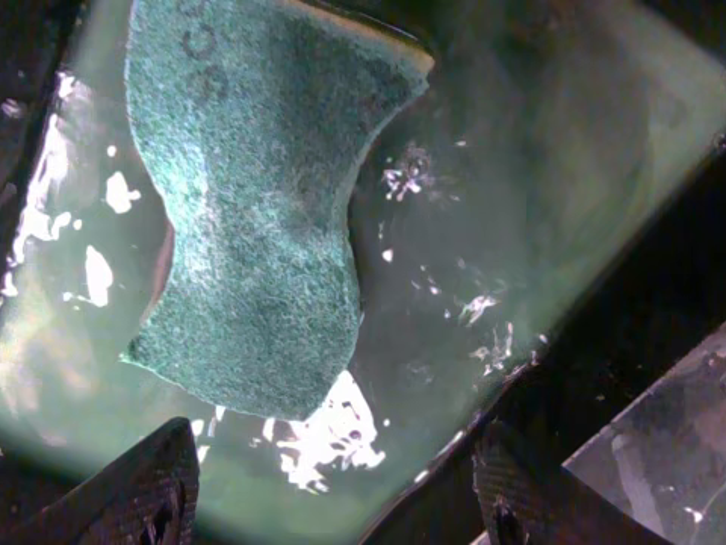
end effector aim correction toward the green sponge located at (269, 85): left by 15 millimeters / up by 61 millimeters
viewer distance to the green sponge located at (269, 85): 118 millimeters
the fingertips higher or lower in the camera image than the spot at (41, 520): higher
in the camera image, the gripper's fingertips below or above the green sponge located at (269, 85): below
